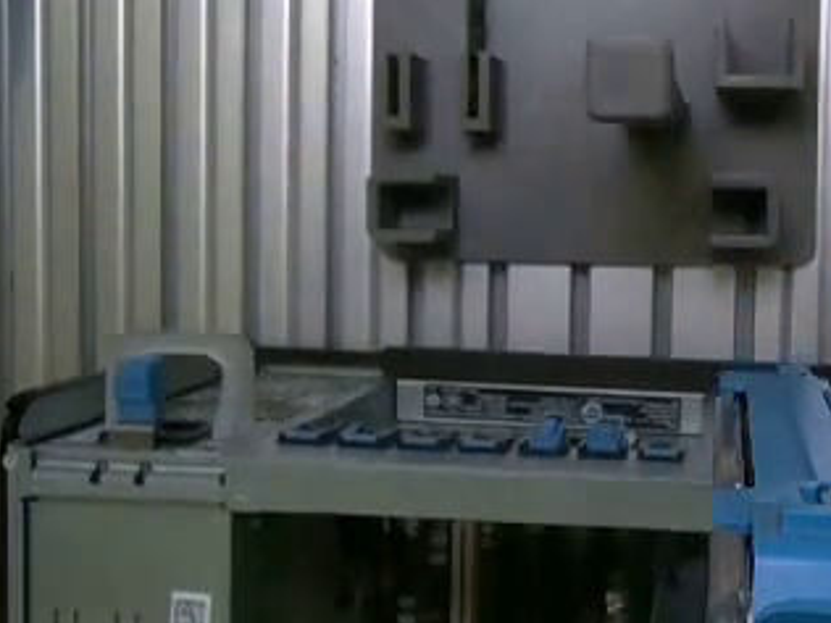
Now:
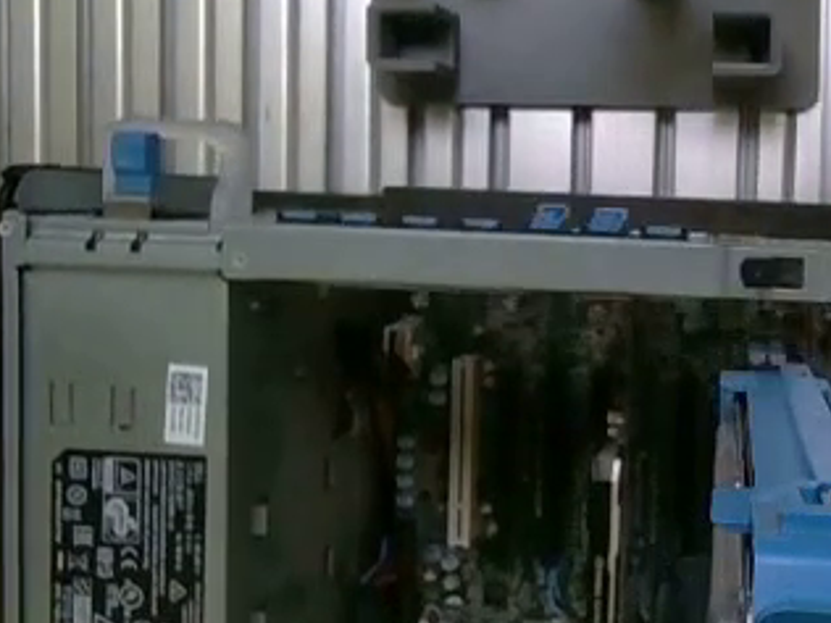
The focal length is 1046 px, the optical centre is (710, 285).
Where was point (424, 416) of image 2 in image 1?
[424, 575]
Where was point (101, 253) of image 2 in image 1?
[105, 485]
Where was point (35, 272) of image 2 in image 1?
[40, 503]
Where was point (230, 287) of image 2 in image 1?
[233, 517]
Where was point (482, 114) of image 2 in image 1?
[481, 268]
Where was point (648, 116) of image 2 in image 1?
[645, 271]
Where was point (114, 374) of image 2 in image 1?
[119, 599]
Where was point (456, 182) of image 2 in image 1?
[455, 336]
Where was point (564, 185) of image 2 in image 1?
[562, 340]
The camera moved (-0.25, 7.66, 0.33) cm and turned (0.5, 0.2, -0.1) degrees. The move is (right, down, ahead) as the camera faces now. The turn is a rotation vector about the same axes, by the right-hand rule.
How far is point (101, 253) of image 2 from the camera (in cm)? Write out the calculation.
In image 1: (105, 485)
Lens distortion: too large to triangulate
Depth ≈ 32.3 cm
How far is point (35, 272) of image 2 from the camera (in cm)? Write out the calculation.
In image 1: (40, 503)
Lens distortion: too large to triangulate
Depth ≈ 32.6 cm
